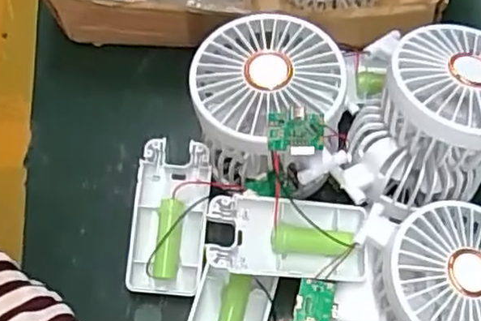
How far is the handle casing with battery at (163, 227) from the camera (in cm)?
38.7
